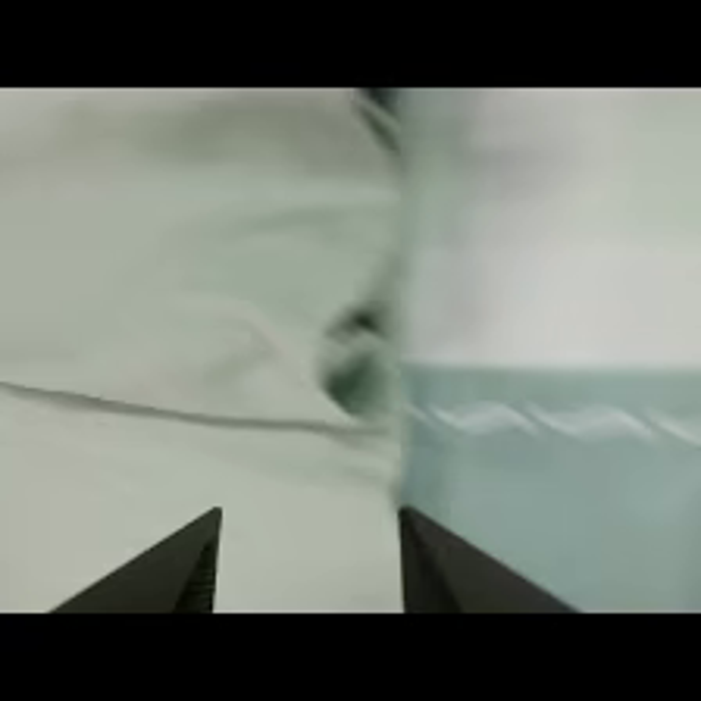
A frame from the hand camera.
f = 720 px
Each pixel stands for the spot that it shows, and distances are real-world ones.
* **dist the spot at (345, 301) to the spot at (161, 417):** 12.1 centimeters.
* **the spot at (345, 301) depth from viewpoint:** 26.8 centimeters.
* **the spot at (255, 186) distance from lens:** 26.7 centimeters.
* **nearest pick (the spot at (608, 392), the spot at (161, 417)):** The spot at (608, 392).
